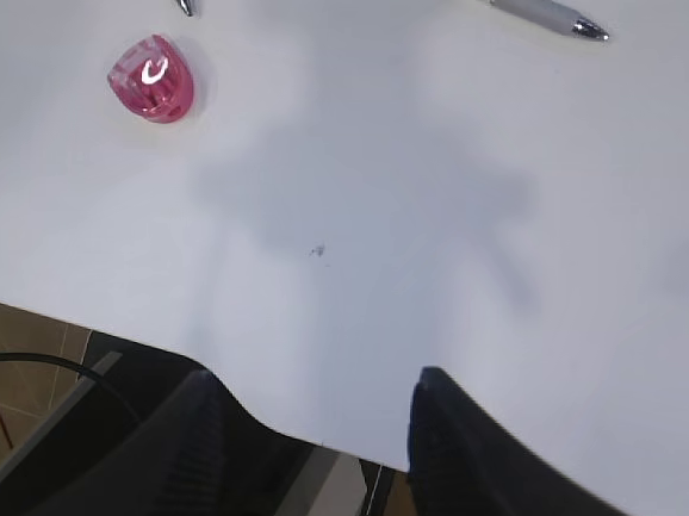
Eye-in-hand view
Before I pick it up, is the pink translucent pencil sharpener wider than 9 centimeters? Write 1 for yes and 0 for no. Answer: 0
